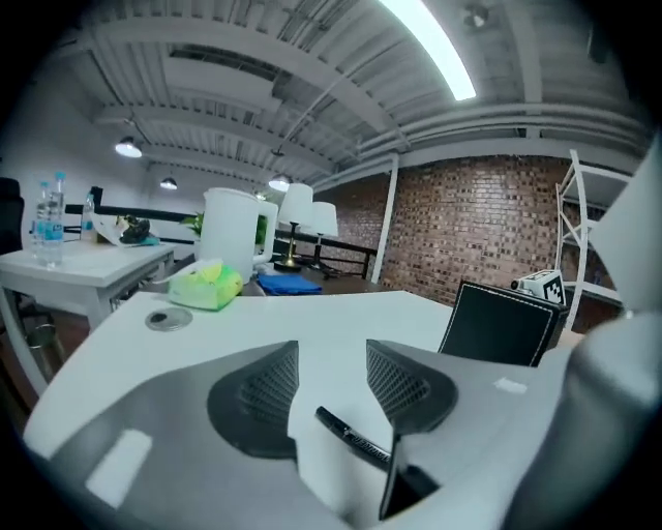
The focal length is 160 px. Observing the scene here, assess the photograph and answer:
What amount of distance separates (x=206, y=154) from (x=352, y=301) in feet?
17.019

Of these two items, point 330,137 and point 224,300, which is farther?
point 330,137

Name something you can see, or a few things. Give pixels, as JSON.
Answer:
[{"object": "pen holder", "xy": [497, 326]}]

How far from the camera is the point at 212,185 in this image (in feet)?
11.735

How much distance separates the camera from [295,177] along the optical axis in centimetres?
462.7

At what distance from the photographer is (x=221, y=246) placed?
0.310 metres

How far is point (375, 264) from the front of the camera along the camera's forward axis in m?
2.506

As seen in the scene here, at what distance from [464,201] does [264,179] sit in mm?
4901

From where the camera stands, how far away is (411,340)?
0.755 ft

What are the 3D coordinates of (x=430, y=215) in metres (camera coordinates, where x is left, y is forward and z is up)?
(-1.345, 1.858, 0.652)

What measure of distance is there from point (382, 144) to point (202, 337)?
318.1 centimetres

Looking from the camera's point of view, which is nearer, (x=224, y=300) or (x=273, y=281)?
(x=224, y=300)

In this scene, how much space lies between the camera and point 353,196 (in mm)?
3191

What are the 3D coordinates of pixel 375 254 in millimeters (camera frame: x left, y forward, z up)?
(-749, 2562, 165)

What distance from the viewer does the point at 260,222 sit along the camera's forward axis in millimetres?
506

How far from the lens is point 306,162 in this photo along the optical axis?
3.212 m

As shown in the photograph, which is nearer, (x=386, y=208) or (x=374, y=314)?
(x=374, y=314)

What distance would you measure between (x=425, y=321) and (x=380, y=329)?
0.147m
